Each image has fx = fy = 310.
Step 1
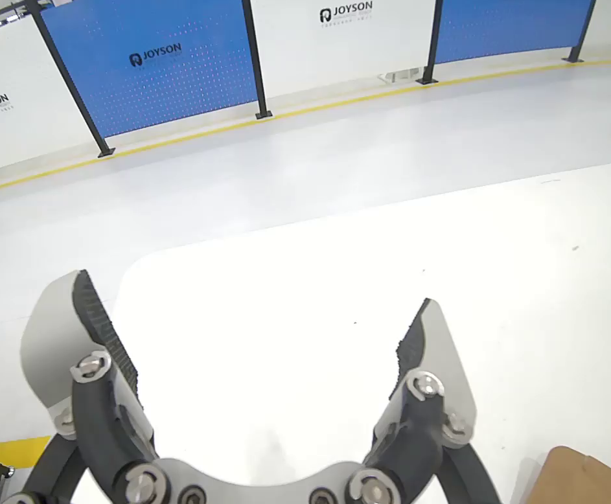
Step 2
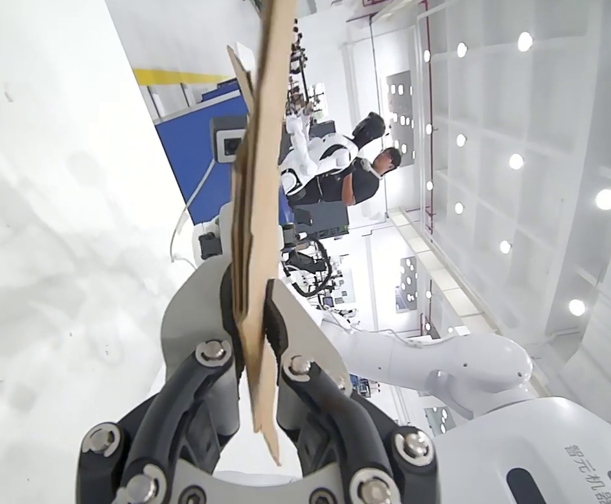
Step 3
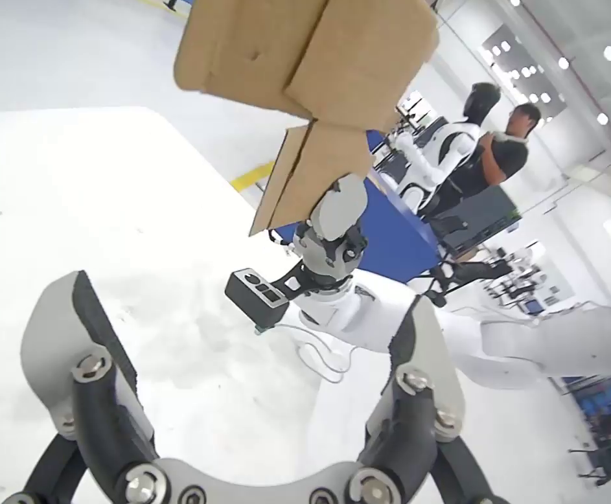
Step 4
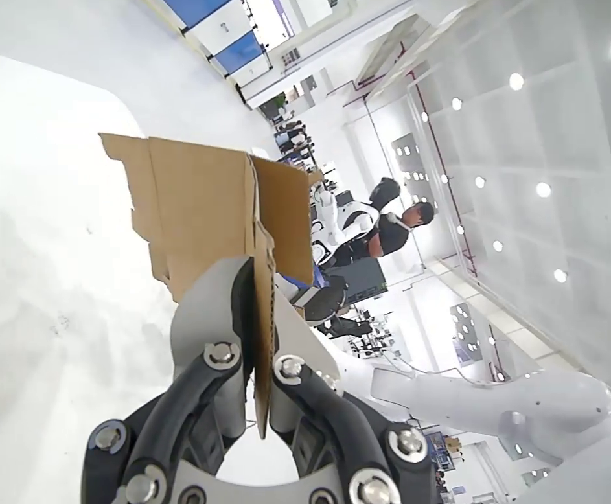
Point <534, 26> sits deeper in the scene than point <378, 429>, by 15.8 feet.
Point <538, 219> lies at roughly 19.5 feet from the camera.
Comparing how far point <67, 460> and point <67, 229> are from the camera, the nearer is point <67, 460>.
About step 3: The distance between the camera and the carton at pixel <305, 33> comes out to 0.5 feet.
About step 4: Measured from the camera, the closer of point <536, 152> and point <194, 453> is point <194, 453>.
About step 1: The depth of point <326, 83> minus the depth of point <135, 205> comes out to 2.7 feet.
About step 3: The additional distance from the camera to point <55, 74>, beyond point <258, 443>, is 3.9 feet.
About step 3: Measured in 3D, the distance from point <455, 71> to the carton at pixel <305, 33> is 26.3 feet.
